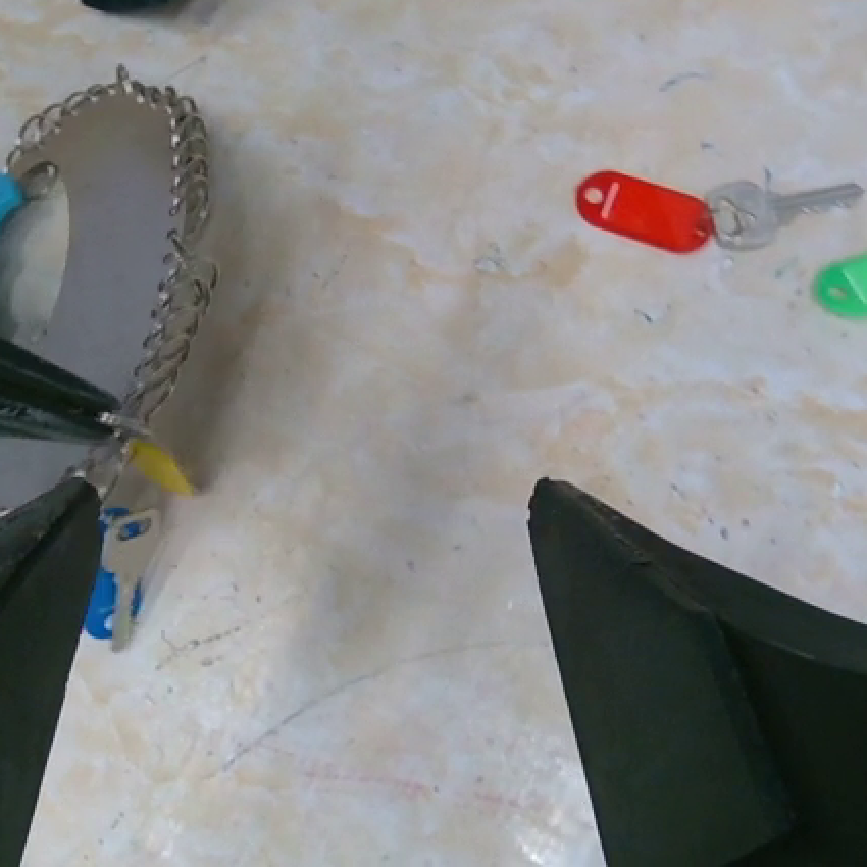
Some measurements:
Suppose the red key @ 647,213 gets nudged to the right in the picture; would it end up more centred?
no
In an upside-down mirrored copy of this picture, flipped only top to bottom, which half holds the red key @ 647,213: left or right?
right
